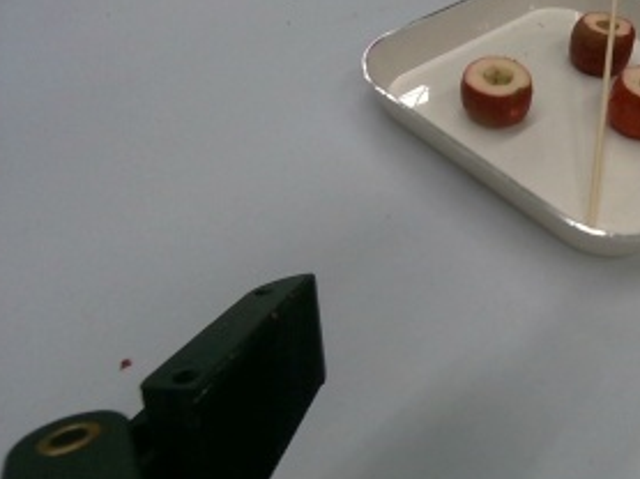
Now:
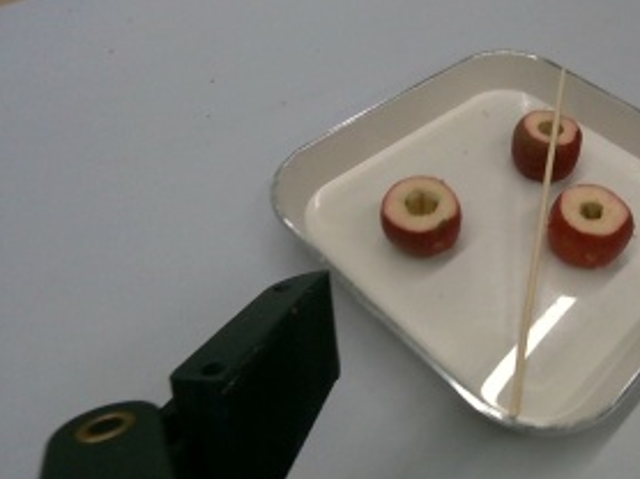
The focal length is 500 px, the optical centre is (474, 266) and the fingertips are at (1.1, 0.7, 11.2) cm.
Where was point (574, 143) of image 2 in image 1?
[629, 38]
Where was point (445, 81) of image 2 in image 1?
out of view
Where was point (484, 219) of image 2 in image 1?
[549, 103]
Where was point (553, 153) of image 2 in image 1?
[612, 44]
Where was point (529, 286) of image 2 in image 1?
[595, 152]
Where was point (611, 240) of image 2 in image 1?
out of view
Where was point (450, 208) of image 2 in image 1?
[523, 80]
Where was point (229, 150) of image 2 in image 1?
[312, 47]
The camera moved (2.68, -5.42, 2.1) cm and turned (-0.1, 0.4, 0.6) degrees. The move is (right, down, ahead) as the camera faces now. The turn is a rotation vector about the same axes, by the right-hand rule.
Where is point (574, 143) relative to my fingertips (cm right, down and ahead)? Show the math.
Same point in image 1: (629, 38)
Lens distortion: small
Corrected for the turn = (629, 38) rotated by (0.1, -0.4, -0.6) degrees = (623, 36)
Shift in y = 36 - 143 = -107 px
Pixels from centre = 36 - 266 = -230 px
Depth = (focal length * move down - pixels from centre * move ahead) / shift = (500 * (-5.42) - (-230) * 2.1) / (-107) = (-2710 - (-483)) / (-107) = -2227 / (-107) = 20.8 cm
Right of the camera = (x - centre x) * depth / focal length = (574 - 474) * 20.8 / 500 = 4.2 cm
Down from the camera = (y - centre y) * depth / focal length = (143 - 266) * 20.8 / 500 = -5.1 cm
From the fingertips = (right, down, depth) - fingertips = (4.2, -5.1, 20.8) - (1.1, 0.7, 11.2) = (3.1, -5.8, 9.6) cm
Between the fingers? no
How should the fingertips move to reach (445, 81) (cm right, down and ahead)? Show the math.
Same point in image 1: out of view, so can't triangulate
Estimated depth ~ 23.3 cm
Right of the camera = (x - centre x) * depth / focal length = (445 - 474) * 23.3 / 500 = -1.4 cm
Down from the camera = (y - centre y) * depth / focal length = (81 - 266) * 23.3 / 500 = -8.6 cm
From the fingertips = (right, down, depth) - fingertips = (-1.4, -8.6, 23.3) - (1.1, 0.7, 11.2) = (-2.5, -9.3, 12.1) cm
Between the fingers? no
